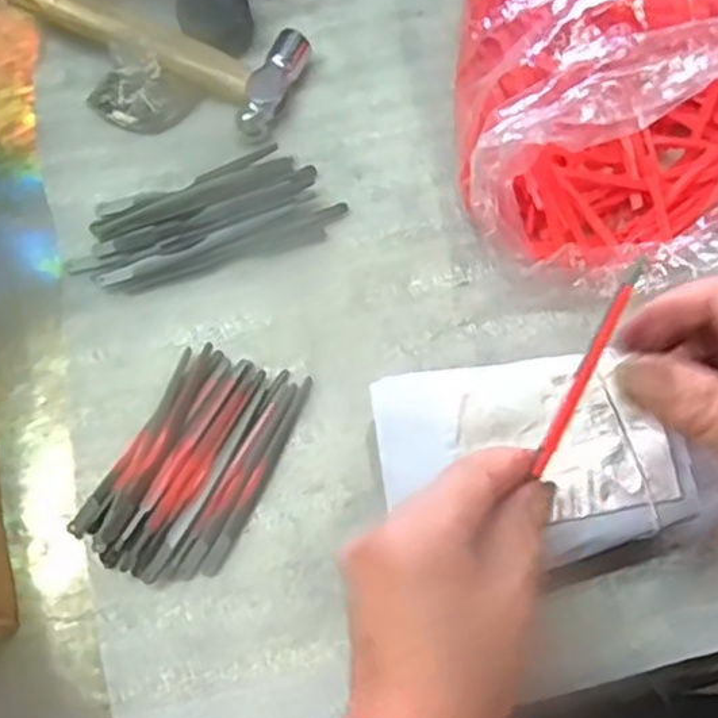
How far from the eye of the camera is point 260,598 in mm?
369

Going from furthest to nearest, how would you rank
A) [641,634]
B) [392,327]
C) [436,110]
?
[436,110] > [392,327] > [641,634]

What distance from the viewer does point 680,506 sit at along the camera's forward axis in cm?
36.2

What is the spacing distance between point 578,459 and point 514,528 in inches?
3.31

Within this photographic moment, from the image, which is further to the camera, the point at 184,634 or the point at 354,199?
the point at 354,199

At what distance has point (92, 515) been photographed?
37.7 centimetres

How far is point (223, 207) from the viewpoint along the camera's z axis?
41.5 centimetres

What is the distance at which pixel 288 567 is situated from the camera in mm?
373

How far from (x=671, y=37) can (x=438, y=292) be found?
0.150m

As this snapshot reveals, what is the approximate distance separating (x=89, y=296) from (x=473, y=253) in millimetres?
195

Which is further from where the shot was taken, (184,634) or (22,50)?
(22,50)

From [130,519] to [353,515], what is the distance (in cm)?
10.2

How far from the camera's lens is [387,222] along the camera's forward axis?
0.428 metres

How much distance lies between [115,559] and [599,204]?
29.2 cm

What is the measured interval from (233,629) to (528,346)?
193 mm

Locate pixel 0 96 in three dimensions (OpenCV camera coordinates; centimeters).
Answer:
(-19.5, -14.2, 46.1)

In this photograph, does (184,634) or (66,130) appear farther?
(66,130)

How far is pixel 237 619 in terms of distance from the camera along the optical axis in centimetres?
36.6

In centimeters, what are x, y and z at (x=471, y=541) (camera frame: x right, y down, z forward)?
(3.5, 5.8, 25.3)

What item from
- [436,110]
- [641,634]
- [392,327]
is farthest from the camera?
[436,110]

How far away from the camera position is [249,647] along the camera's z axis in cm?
36.1

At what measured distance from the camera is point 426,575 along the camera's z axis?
9.63 inches

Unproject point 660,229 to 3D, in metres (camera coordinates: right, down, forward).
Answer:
(0.147, -0.062, 0.402)
